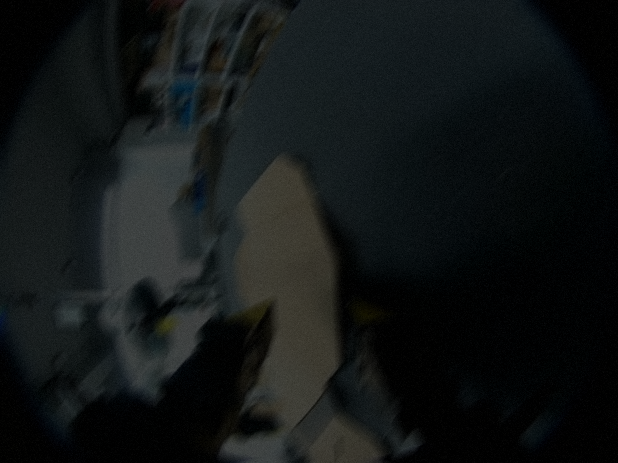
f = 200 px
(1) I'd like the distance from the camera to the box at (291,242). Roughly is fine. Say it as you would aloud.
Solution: Sixteen centimetres
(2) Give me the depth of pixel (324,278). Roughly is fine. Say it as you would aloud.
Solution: Twelve centimetres
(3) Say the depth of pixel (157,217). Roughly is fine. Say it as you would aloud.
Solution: Two hundred sixty-three centimetres
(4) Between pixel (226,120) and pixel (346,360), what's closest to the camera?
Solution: Pixel (346,360)
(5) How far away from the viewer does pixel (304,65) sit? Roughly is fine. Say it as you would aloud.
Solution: Thirteen centimetres
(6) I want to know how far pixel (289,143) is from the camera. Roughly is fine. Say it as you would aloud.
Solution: Sixteen centimetres
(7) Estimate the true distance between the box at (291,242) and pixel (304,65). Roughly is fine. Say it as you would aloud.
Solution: Sixteen centimetres
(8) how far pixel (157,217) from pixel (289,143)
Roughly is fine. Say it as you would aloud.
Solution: Three hundred fifty-one centimetres
